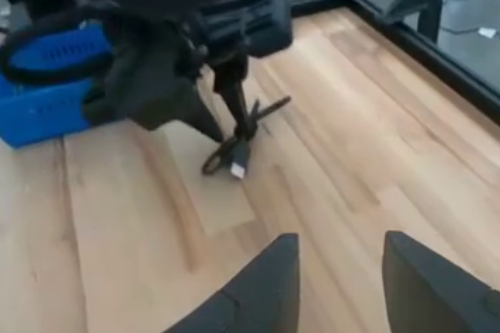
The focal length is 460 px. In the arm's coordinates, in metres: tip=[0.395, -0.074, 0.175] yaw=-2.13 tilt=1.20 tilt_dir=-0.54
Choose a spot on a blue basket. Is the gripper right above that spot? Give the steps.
Blue basket: at (31, 114)
Where the gripper would land: below the image
Error right in the image ≈ -0.260 m
Error up in the image ≈ 0.269 m
Image right, in the arm's axes = (cos(yaw), sin(yaw)) = (cos(-2.13), sin(-2.13)) = (-0.531, -0.848)
Image up, in the arm's axes = (-sin(yaw), cos(yaw)) = (0.848, -0.531)
Move = error right × image right + error up × image up = -0.260 × (-0.531, -0.848) + 0.269 × (0.848, -0.531) = (0.366, 0.078) m
Goal = tip + move = (0.395, -0.074) + (0.366, 0.078) = (0.761, 0.004) m
Length of the move = √(0.366² + 0.078²) = 0.374 m
Lined up (within 0.02 m)? 0.374 ≥ 0.02, so no
